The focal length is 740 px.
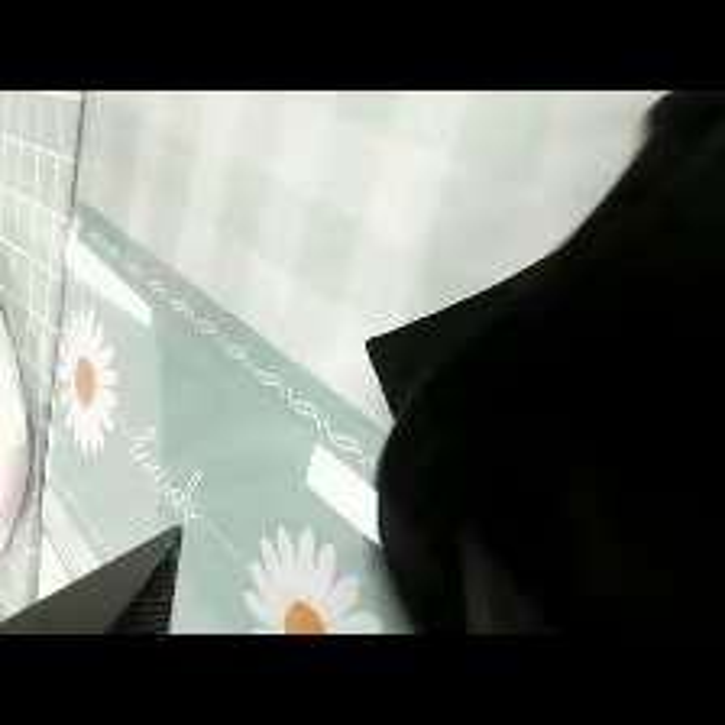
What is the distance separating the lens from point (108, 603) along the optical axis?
0.469 ft

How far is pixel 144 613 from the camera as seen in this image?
16.1 centimetres

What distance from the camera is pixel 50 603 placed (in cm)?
14.2

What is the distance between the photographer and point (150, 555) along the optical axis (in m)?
0.17

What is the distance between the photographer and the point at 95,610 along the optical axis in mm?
139
